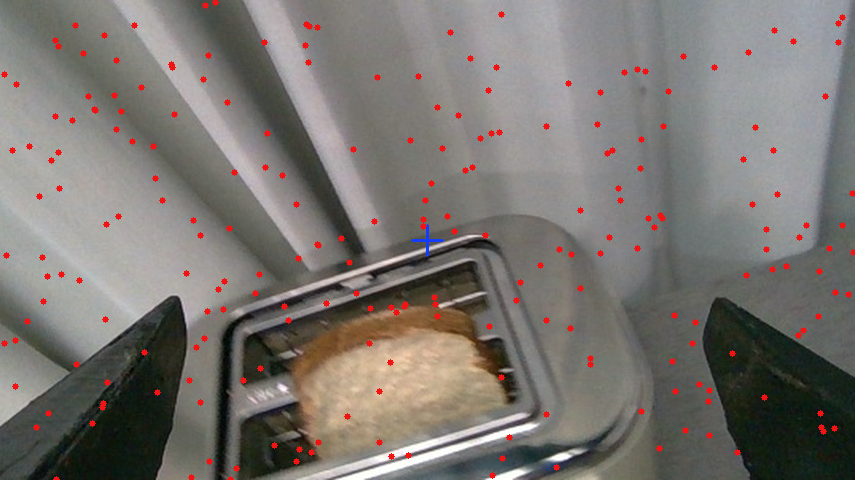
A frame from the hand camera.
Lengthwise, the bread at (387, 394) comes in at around 9.6 cm.
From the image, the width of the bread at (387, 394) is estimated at 6.1 cm.
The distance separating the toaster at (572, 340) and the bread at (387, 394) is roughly 9.0 cm.
